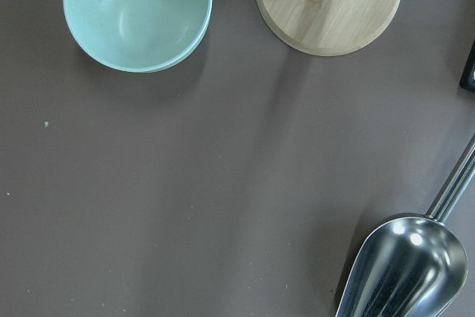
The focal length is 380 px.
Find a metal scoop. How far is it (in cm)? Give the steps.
Pixel: (409, 268)
Edge pixels: (401, 215), (464, 278)
Apparent size = sqrt((464 - 401)^2 + (278 - 215)^2) = 89 px
True size: about 8.1 cm
Depth = focal length * true size / apparent size = 380 * 8.1 / 89 = 34.6 cm
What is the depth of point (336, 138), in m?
0.39
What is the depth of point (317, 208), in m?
0.39
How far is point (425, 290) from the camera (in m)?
0.36
